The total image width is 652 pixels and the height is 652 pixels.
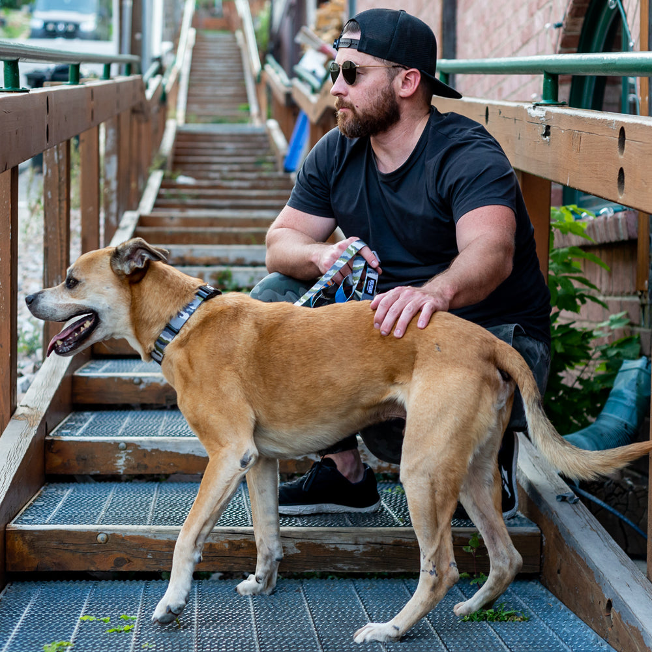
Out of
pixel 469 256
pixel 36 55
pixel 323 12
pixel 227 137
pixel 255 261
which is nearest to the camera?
pixel 469 256

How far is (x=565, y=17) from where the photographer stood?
4.97 metres

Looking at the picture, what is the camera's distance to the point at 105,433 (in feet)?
13.1

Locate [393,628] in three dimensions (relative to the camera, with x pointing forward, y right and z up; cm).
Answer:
(262, 22, -101)

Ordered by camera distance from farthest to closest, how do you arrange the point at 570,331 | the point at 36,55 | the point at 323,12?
1. the point at 323,12
2. the point at 570,331
3. the point at 36,55

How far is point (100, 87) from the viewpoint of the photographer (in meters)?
4.97

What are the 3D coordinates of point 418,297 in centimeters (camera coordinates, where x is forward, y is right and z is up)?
(268, 31, 10)

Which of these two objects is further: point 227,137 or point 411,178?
point 227,137

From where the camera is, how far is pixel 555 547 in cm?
308

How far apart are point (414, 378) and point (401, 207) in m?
0.92

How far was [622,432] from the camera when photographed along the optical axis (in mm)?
3781

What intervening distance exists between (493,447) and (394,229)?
1.04 meters

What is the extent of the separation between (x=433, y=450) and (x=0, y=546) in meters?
1.69

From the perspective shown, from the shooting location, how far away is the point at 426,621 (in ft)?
9.27

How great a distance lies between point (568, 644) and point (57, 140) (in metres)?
2.95

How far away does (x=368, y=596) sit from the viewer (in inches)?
118

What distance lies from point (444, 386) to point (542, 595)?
1.14 m

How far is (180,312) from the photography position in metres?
2.92

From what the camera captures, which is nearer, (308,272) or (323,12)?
(308,272)

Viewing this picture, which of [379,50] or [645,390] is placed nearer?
[379,50]

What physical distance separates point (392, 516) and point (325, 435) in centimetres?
75

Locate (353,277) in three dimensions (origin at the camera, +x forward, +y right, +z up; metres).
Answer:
(3.24, 0.11, 0.20)

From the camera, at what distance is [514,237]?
9.66 feet
